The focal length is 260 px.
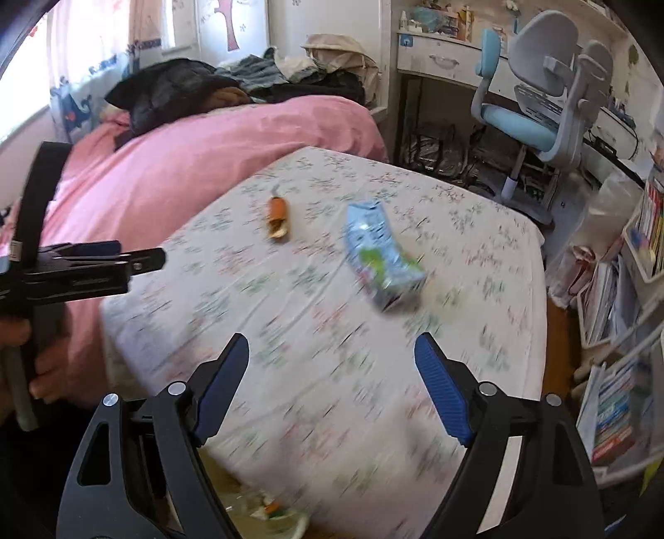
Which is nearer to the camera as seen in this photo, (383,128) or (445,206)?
(445,206)

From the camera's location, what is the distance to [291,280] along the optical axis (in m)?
0.272

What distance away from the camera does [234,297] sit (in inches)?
10.00

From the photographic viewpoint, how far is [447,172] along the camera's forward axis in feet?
4.115

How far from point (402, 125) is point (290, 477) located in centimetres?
141.1

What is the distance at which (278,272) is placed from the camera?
279mm

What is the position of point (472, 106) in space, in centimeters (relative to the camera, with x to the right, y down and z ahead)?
(48.1, -55.5, 63.9)

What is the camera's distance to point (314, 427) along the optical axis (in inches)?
6.66

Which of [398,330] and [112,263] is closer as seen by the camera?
[112,263]

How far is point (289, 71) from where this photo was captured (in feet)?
2.456

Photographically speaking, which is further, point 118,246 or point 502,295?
point 502,295

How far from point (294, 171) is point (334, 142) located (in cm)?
21.8

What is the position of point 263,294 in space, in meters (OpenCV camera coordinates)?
(-0.069, 0.026, 0.258)

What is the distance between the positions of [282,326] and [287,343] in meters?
0.019

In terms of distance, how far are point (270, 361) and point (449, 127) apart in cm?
165.5

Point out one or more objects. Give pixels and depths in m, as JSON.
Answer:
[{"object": "carton", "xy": [380, 257], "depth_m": 0.241}]

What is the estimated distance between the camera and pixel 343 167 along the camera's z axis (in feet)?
1.446

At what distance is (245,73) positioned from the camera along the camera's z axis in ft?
2.666
